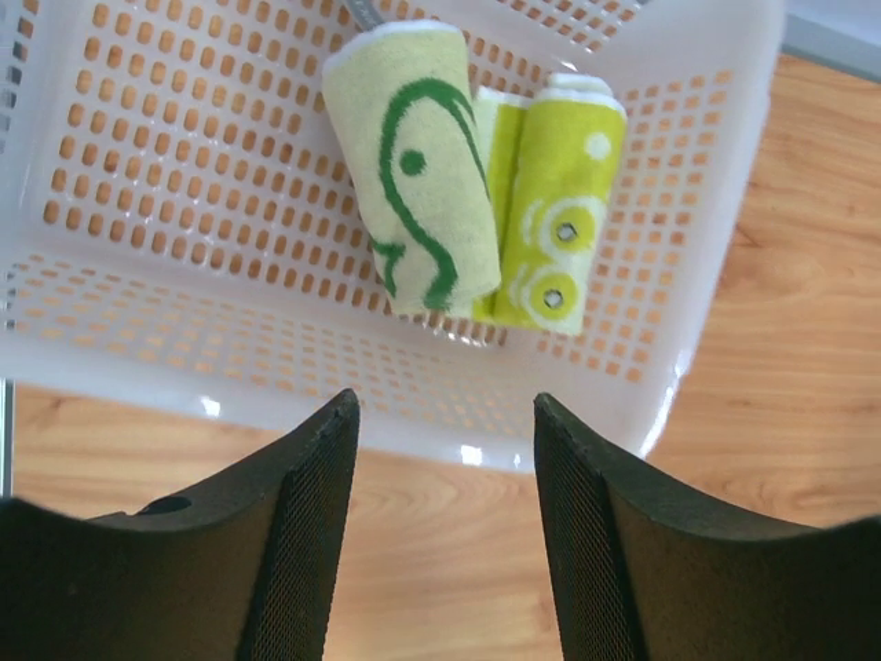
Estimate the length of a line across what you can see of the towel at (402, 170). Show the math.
Actual span ≈ 6.1 cm
Edge pixels: (353, 178), (478, 158)
Span in the image = √((478 - 353)² + (178 - 158)²) = 127 px
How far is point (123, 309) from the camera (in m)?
0.228
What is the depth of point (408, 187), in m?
0.247
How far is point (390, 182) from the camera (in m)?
0.248
